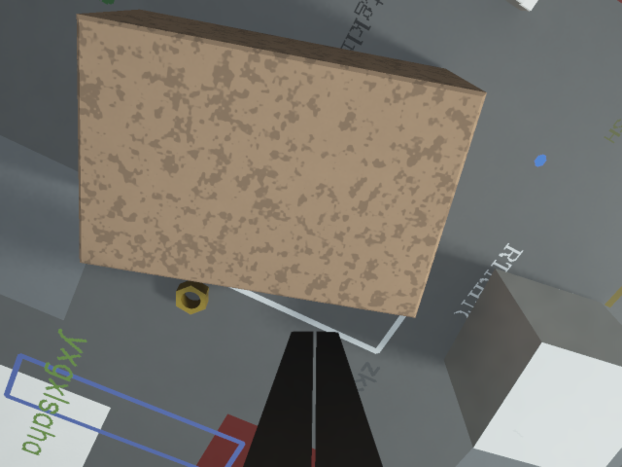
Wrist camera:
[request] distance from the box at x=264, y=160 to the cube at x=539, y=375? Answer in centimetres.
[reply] 9.0
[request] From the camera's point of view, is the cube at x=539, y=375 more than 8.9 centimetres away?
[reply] Yes.
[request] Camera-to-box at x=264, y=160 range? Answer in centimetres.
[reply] 11.0
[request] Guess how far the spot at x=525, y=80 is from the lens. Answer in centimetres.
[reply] 14.0
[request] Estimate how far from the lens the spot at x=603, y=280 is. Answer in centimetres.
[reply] 16.5
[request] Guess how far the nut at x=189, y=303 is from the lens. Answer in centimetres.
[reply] 16.9
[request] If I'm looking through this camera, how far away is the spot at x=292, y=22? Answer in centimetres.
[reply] 13.5
